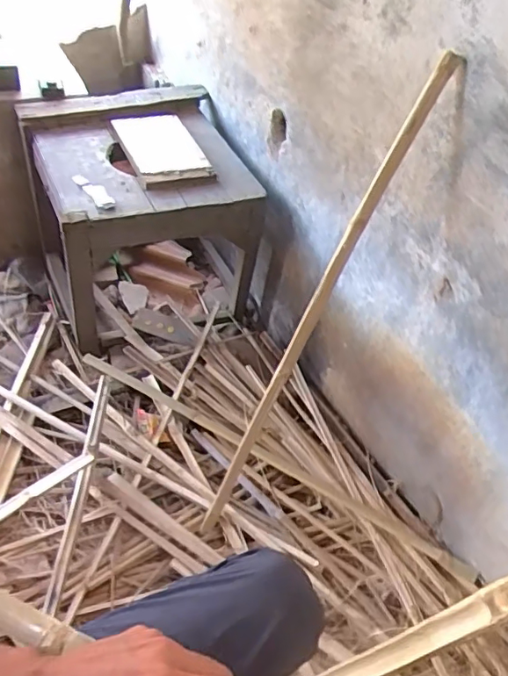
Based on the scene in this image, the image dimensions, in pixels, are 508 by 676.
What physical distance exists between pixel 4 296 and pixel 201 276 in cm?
48.8

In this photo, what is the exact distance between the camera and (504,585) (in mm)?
609

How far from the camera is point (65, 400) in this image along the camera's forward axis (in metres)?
1.139

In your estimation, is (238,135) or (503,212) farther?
(238,135)

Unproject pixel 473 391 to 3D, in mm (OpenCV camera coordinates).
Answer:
(335, 81, 832)

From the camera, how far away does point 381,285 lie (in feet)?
3.187

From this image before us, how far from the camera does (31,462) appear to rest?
1.061 m

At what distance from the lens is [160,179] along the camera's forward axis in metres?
1.088

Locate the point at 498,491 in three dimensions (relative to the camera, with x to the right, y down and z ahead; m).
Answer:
(0.394, 0.247, 0.877)

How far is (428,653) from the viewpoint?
659 mm

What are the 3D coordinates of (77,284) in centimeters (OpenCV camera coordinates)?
(-36.0, -11.1, 111.4)

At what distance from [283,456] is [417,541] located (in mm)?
289

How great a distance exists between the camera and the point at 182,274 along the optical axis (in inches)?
58.00

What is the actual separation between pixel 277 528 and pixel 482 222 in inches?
25.21

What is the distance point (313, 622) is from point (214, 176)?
0.832 m

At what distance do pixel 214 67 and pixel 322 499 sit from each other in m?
0.950

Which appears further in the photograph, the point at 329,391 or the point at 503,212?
the point at 329,391

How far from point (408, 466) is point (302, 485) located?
21.3 cm

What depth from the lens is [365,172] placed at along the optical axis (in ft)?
2.998

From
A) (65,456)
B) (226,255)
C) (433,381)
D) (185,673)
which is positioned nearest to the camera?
(185,673)

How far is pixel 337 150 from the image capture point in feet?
3.095

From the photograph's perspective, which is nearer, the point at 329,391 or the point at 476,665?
the point at 476,665

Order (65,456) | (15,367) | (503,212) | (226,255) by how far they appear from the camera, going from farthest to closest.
(226,255), (15,367), (65,456), (503,212)
